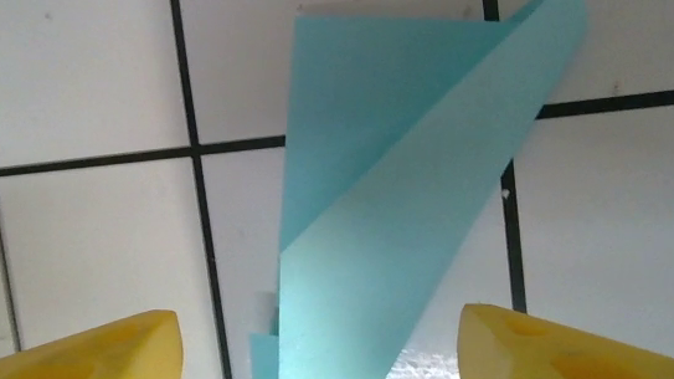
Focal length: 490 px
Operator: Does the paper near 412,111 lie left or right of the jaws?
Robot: Right.
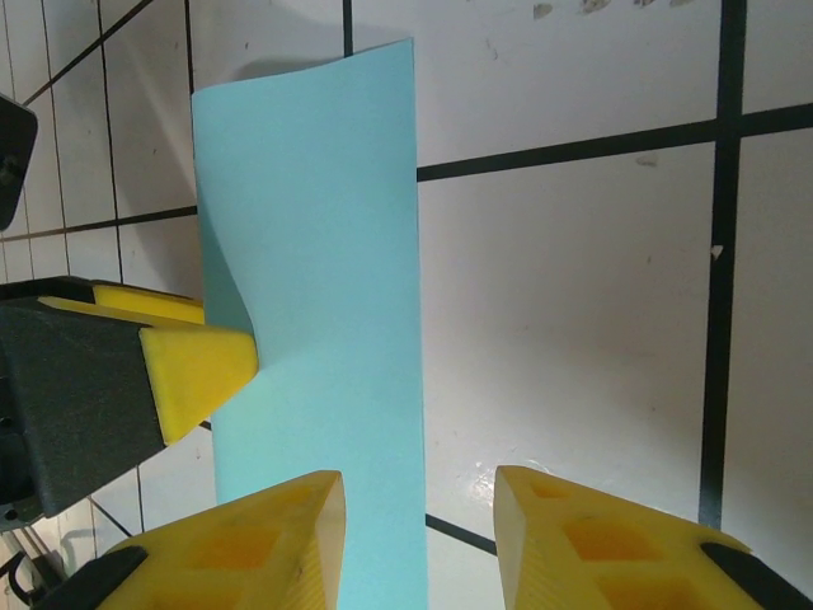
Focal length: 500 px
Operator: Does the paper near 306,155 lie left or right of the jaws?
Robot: Left.
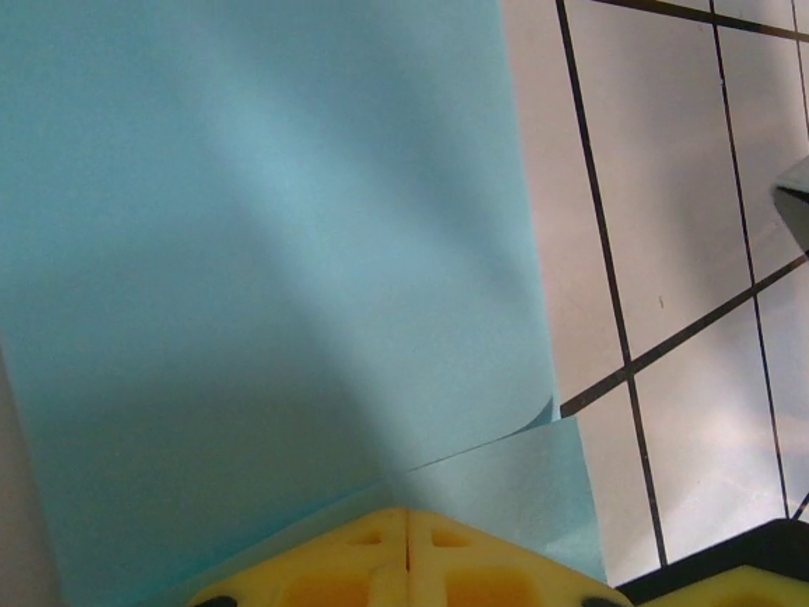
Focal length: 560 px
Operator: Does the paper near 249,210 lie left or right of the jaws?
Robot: Left.
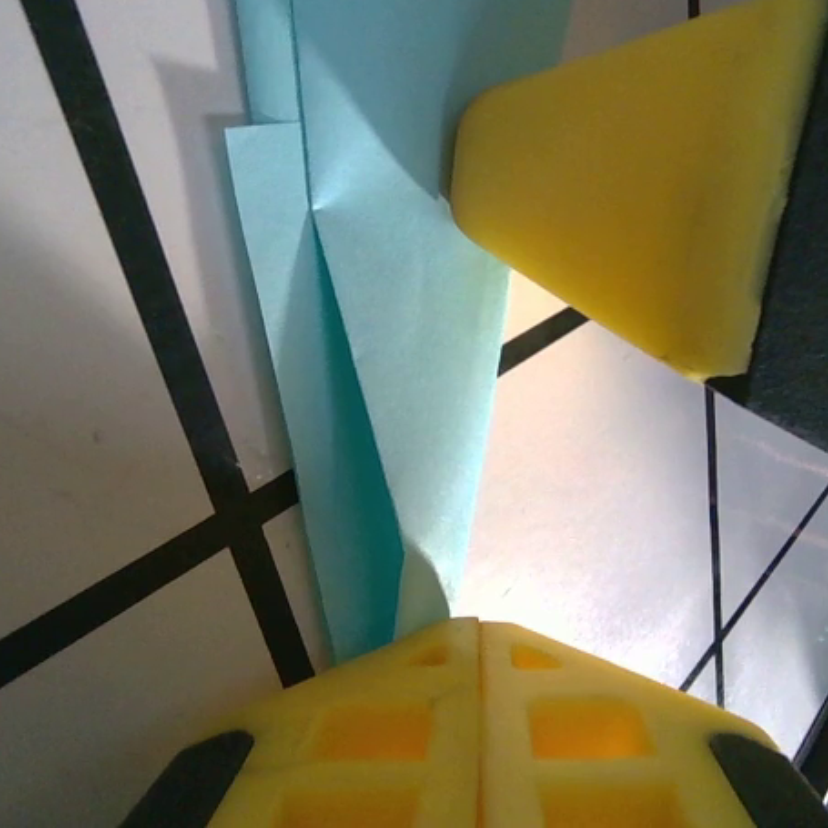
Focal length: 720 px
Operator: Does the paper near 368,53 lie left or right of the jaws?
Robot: Left.
